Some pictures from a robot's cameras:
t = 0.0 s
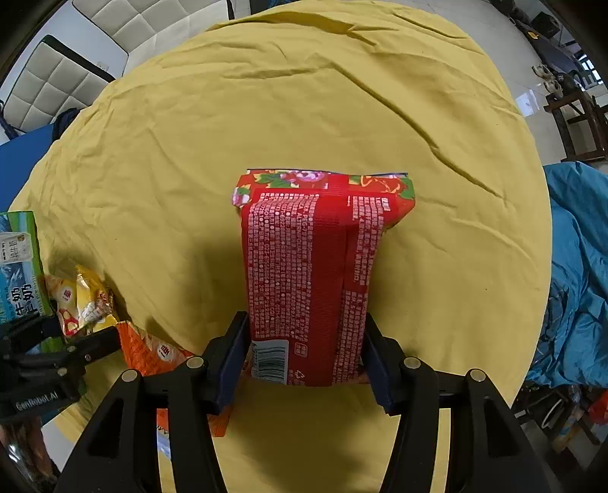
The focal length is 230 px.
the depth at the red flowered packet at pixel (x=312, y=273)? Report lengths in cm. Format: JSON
{"value_cm": 8.2}
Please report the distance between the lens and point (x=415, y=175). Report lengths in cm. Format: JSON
{"value_cm": 9.3}
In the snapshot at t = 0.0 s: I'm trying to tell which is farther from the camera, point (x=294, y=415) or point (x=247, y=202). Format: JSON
{"value": "point (x=294, y=415)"}
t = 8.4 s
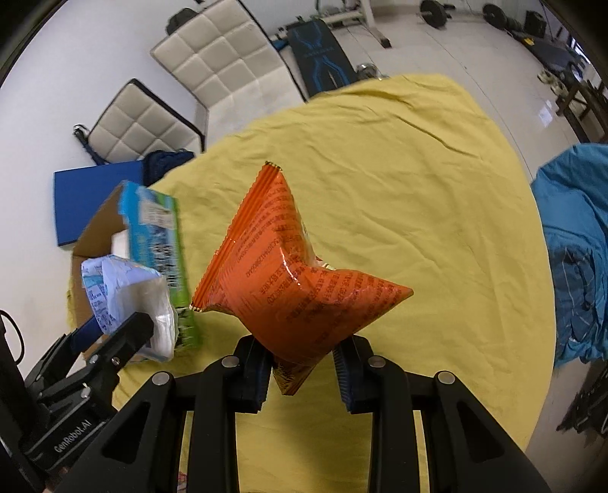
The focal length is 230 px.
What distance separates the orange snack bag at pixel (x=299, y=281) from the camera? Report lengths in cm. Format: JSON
{"value_cm": 7.1}
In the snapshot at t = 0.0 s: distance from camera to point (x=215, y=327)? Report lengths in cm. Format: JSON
{"value_cm": 12.2}
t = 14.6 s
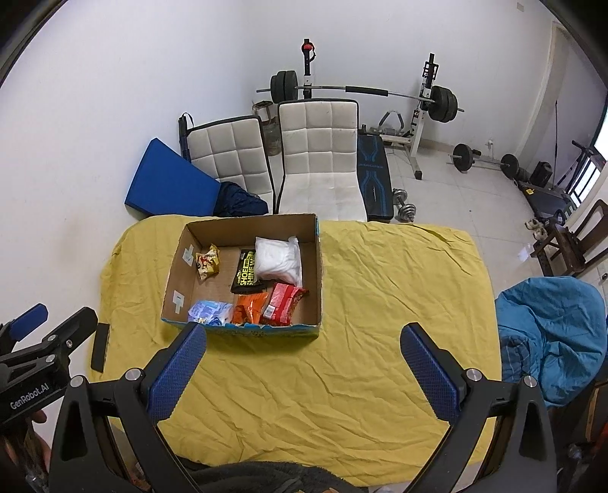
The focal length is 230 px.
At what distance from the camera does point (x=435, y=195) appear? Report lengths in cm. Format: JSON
{"value_cm": 169.0}
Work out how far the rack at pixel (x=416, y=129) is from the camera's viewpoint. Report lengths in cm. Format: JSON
{"value_cm": 171.8}
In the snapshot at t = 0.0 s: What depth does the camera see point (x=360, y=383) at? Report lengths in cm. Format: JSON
{"value_cm": 9.9}
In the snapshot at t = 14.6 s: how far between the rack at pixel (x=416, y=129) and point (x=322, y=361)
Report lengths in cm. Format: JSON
{"value_cm": 211.5}
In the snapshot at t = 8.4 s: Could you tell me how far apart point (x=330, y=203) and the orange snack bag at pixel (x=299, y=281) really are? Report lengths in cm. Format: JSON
{"value_cm": 21.0}
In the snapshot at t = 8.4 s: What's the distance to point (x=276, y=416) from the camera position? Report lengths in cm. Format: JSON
{"value_cm": 25.8}
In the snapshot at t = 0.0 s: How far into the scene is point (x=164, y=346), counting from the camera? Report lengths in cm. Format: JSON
{"value_cm": 11.4}
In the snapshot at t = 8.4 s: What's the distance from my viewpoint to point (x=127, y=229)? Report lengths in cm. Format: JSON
{"value_cm": 23.9}
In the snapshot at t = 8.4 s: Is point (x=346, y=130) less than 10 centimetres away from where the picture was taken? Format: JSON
{"value": false}
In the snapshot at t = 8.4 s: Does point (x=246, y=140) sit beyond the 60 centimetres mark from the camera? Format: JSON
{"value": false}
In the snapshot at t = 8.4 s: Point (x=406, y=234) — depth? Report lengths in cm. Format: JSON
{"value_cm": 23.2}
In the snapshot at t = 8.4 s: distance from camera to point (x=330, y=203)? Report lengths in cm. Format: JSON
{"value_cm": 26.6}
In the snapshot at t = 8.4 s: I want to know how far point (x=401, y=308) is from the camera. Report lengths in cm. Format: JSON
{"value_cm": 22.3}
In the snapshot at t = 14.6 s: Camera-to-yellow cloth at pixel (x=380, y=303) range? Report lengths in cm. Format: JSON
{"value_cm": 51.9}
